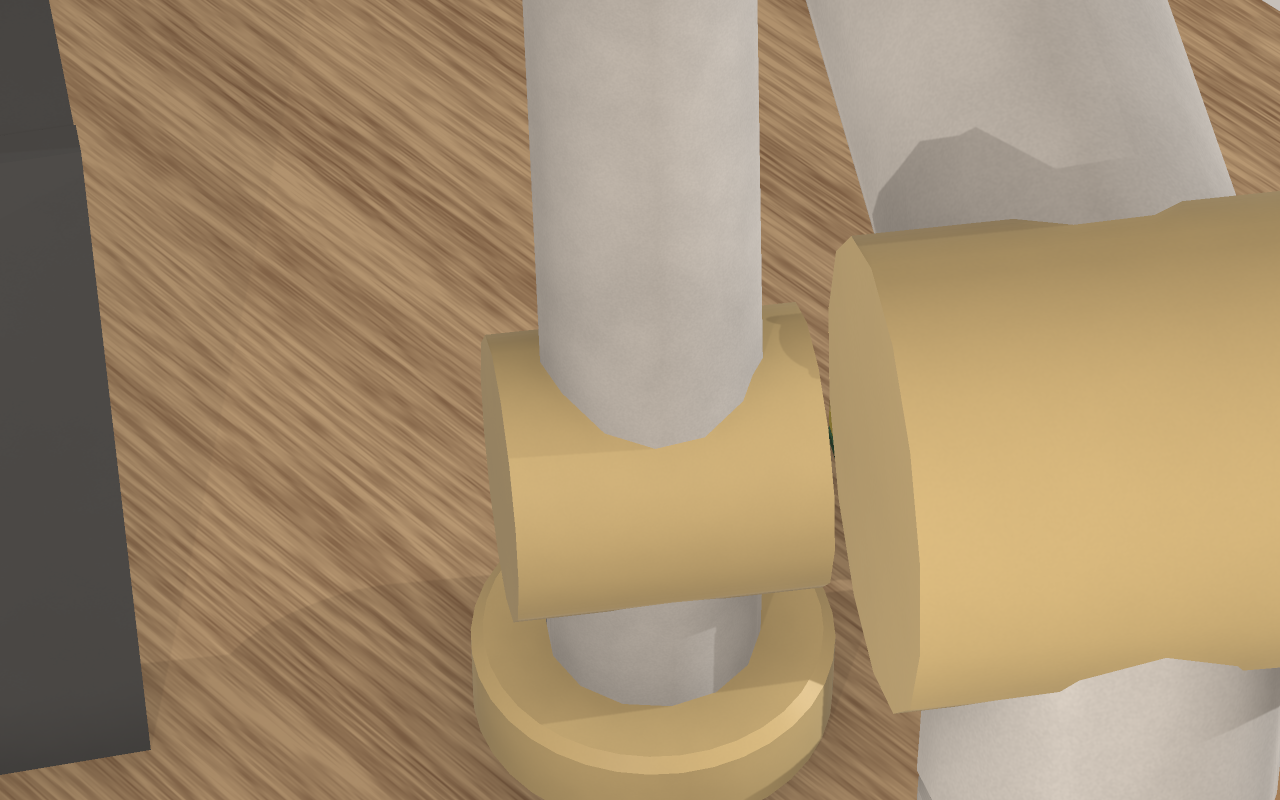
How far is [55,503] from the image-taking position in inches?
54.40

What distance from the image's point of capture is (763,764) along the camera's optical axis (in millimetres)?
1442

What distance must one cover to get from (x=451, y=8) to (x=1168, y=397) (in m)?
0.950

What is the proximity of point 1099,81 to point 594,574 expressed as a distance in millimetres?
540

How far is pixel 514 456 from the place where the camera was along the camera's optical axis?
1.361 meters

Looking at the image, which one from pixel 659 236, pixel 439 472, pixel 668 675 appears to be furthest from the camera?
pixel 439 472

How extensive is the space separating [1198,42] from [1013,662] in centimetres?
92.7

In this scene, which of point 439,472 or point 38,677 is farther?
point 439,472

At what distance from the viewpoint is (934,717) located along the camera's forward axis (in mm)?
862

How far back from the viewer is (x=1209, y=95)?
5.567ft

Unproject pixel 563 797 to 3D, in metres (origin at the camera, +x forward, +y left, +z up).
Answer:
(1.447, 0.025, -0.128)

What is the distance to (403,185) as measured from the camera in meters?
1.661

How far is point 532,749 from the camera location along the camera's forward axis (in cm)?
144.0

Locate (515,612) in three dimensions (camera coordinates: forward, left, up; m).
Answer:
(1.397, 0.039, -0.066)

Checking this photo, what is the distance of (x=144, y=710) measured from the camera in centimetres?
145.9

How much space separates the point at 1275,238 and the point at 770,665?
0.642 m

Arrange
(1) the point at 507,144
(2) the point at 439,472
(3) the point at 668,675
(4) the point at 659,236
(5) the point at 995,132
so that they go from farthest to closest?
1. (1) the point at 507,144
2. (2) the point at 439,472
3. (3) the point at 668,675
4. (4) the point at 659,236
5. (5) the point at 995,132

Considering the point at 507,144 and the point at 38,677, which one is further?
the point at 507,144

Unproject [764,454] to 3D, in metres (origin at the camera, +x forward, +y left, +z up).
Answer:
(1.369, -0.038, -0.017)

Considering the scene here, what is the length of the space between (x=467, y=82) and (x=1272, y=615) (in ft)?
2.993

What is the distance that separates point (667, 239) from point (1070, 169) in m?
0.485

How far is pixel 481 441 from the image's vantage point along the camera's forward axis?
1.571 metres

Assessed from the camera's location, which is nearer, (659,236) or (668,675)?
(659,236)
